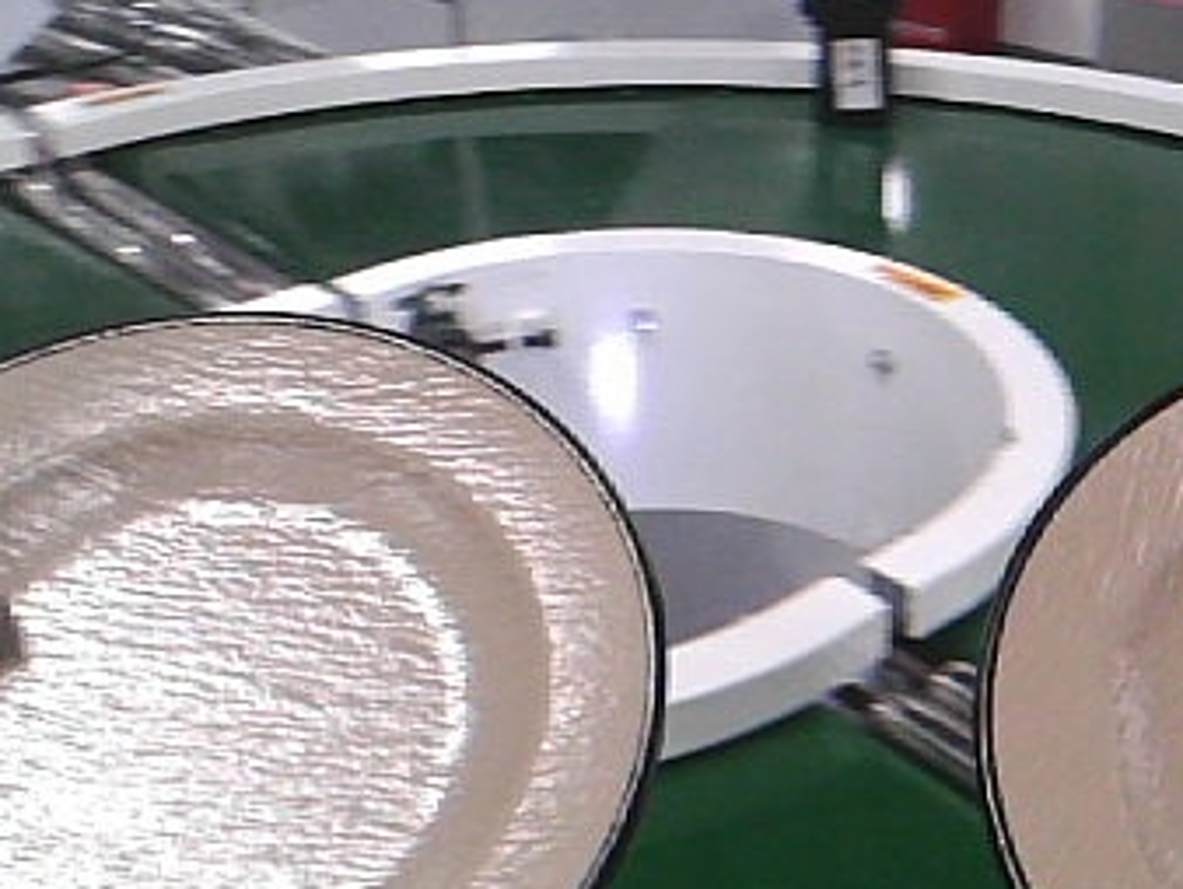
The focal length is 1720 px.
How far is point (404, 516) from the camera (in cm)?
46.7
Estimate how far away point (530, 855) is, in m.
0.40
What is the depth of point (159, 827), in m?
0.41
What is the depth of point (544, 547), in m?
0.45
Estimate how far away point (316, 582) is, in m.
0.46
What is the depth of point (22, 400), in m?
0.46
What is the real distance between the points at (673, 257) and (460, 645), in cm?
87.0
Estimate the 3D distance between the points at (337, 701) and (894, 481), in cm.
89.8
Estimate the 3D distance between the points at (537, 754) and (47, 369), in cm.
17.4
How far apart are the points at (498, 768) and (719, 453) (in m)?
0.95
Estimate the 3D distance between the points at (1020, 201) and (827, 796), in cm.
79.5
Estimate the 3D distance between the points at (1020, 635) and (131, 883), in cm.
21.7
